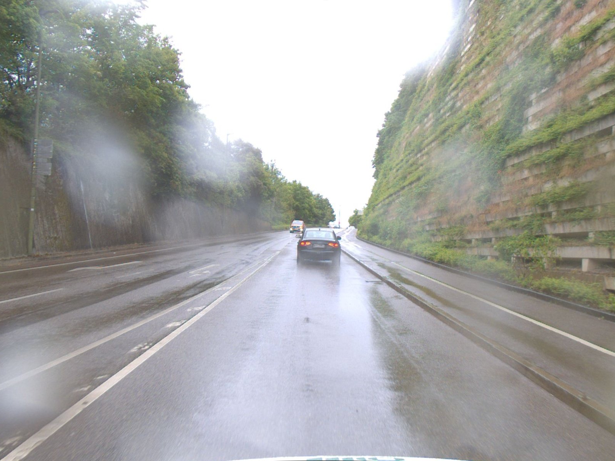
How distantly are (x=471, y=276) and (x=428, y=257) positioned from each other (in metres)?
8.30

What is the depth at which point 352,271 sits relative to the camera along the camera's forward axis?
21.6 meters

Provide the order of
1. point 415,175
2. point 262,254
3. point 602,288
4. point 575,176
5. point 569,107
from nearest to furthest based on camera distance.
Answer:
1. point 602,288
2. point 575,176
3. point 569,107
4. point 262,254
5. point 415,175

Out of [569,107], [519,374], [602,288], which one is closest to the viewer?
[519,374]

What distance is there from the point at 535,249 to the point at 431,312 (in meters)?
7.16

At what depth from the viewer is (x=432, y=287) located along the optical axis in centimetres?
1513

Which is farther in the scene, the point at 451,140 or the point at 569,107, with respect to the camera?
the point at 451,140

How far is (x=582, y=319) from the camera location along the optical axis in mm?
10041

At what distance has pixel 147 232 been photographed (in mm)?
32672

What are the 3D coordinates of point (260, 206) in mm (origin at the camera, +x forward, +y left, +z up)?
(68712, 5163, 2540)

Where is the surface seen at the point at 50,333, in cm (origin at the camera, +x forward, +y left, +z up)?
(868, 355, -136)

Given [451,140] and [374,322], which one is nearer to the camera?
[374,322]

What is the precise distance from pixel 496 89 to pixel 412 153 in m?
20.7

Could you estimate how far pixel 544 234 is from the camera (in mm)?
17284

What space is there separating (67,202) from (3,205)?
441cm

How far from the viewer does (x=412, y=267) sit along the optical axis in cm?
2259

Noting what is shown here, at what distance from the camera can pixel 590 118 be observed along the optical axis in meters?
15.3

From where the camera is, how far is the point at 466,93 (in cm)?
3366

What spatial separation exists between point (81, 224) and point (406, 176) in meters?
26.7

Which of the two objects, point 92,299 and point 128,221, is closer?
point 92,299

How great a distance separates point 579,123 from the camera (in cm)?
1583

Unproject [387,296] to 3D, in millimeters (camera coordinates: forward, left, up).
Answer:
(14214, -1844, -1438)

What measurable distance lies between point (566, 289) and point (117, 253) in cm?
1928
